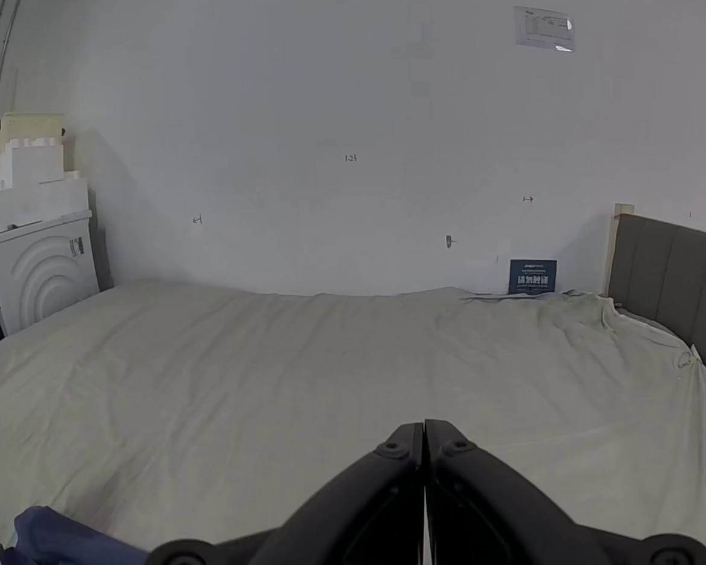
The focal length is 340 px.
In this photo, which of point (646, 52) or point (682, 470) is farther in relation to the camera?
point (646, 52)

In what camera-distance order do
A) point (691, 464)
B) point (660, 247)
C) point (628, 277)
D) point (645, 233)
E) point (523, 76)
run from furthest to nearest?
point (523, 76)
point (628, 277)
point (645, 233)
point (660, 247)
point (691, 464)

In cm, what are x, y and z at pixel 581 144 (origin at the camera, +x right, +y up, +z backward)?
(77.6, 49.4, -94.9)

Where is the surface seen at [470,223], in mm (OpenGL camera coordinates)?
(398, 204, -1117)

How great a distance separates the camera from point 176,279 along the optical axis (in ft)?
4.697

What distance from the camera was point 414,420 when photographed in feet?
1.754

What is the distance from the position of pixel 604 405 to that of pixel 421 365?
375 millimetres

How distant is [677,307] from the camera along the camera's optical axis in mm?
569

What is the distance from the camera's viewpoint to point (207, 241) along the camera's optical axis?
1346 millimetres

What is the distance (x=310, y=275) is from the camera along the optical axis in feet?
4.223

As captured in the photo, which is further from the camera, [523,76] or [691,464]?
[523,76]

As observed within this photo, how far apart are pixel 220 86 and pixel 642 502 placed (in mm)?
1644

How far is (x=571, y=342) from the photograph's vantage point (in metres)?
0.695

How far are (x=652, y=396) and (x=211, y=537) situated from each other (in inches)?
29.35

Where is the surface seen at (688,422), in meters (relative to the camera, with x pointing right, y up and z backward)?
(0.540, -0.248, -0.347)

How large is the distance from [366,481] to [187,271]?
59.90 inches

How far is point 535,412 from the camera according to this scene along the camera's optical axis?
19.58 inches

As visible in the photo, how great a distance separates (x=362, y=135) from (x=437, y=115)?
26.3cm

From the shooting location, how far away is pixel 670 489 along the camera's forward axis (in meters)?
0.267

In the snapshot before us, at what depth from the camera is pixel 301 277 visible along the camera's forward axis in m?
1.298

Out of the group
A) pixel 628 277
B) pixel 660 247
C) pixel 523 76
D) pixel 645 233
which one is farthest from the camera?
pixel 523 76

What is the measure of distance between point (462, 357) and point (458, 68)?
3.074ft

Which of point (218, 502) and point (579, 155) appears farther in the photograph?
point (579, 155)
